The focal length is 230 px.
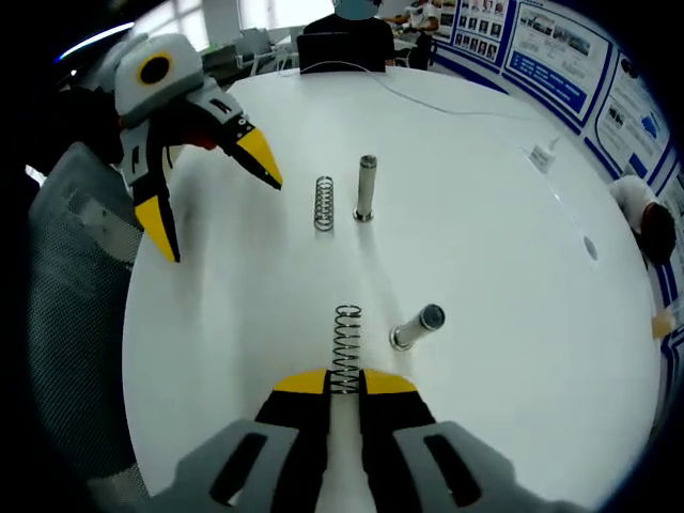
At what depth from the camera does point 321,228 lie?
178 millimetres

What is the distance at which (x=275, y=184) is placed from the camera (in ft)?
0.47

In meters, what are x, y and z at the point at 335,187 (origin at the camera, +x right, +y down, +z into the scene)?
(-0.010, -0.071, 0.202)

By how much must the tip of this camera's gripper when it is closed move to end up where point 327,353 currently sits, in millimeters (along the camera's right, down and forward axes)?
(-15, -5, 10)

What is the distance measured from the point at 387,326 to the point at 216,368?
0.12 metres

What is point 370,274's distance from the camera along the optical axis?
161 millimetres

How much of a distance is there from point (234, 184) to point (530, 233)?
1.070 feet

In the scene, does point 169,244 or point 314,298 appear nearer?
point 169,244

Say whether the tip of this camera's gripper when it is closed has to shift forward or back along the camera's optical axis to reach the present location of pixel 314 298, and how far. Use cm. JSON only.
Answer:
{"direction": "forward", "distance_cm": 2.7}

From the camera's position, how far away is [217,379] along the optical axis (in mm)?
122

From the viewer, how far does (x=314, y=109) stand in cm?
29.0

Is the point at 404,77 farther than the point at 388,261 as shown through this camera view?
Yes

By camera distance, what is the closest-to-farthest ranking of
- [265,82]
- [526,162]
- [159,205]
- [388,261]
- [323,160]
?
1. [159,205]
2. [388,261]
3. [323,160]
4. [526,162]
5. [265,82]

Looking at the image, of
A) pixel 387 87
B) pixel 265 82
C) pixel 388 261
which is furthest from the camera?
pixel 265 82

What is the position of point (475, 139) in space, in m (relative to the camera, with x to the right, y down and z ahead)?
(0.201, -0.193, 0.269)

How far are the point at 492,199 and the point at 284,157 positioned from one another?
23.6 centimetres

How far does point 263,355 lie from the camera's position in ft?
0.44

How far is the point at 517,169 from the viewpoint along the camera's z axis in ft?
0.80

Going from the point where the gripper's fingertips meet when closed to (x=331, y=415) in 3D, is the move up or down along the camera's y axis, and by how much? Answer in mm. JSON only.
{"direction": "down", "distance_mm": 31}

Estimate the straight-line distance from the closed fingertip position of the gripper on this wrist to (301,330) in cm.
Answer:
4.1

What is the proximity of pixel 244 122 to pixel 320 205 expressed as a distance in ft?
0.30

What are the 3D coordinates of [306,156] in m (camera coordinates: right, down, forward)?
(-0.043, -0.118, 0.226)

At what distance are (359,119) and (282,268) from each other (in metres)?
0.25

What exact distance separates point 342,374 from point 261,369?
0.05 m

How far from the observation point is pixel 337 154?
0.23 metres

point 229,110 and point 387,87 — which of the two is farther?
point 387,87

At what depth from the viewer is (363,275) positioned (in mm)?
161
